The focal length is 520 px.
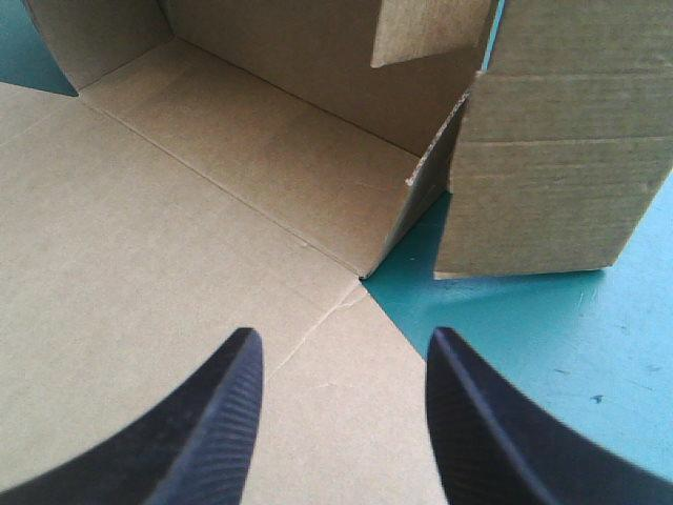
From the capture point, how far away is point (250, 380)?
0.107 m

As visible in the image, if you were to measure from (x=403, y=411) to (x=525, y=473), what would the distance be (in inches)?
7.50

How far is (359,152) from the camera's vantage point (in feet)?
1.154

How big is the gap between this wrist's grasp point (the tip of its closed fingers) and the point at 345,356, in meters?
0.147

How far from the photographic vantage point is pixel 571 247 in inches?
10.60

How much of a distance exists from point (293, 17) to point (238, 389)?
0.953ft

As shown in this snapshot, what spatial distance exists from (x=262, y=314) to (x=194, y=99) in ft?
0.634

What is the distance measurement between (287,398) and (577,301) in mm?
160

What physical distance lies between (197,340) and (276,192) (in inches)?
4.22

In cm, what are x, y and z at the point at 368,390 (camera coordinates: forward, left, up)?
(25.4, -1.6, -7.9)

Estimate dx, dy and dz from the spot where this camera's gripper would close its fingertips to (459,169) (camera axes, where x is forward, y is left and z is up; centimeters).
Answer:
(10.2, -5.2, 5.7)

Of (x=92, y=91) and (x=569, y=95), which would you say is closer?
(x=569, y=95)

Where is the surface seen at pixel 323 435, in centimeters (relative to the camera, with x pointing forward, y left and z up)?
(24.3, 0.6, -9.6)

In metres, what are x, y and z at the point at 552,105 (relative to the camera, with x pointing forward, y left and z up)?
(0.201, -0.083, 0.047)

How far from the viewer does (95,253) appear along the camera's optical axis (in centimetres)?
31.2

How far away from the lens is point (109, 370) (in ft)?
0.876

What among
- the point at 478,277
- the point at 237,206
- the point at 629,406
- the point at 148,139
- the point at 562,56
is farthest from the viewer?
the point at 148,139

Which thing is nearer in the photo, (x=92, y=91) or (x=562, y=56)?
(x=562, y=56)

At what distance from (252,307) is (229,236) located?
5.2 cm

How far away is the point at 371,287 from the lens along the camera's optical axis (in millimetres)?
289

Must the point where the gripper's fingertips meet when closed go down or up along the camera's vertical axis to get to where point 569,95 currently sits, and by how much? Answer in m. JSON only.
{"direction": "up", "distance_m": 0.082}

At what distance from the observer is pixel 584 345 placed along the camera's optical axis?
263 millimetres

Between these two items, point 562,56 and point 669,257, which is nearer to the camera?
point 562,56

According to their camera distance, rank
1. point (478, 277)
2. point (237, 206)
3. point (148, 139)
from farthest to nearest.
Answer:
point (148, 139) > point (237, 206) > point (478, 277)

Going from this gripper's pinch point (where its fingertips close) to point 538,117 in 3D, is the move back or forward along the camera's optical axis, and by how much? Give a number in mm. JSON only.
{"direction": "forward", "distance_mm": 82}

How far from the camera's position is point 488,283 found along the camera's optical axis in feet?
0.941

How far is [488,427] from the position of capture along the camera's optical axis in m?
0.079
